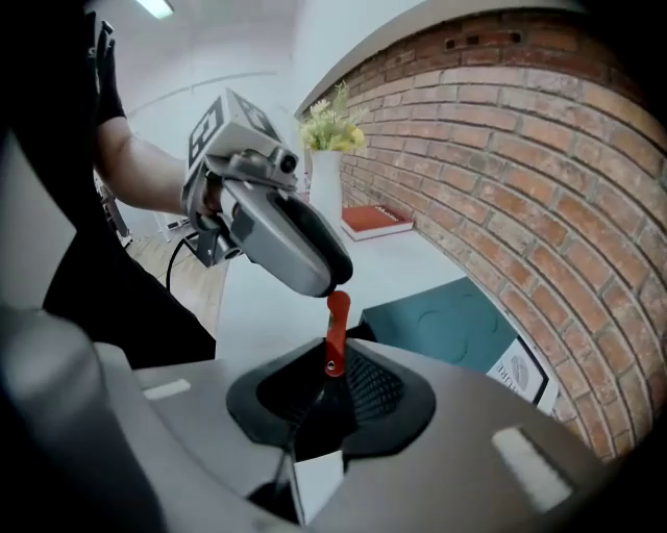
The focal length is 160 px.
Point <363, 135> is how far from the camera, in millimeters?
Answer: 310 mm
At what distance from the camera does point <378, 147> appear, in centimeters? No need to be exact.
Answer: 60 cm
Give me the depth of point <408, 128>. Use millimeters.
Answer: 429 mm
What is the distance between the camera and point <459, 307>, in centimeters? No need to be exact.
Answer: 21 cm
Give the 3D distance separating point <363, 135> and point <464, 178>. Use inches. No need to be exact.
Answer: 11 in
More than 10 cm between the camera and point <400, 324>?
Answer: yep
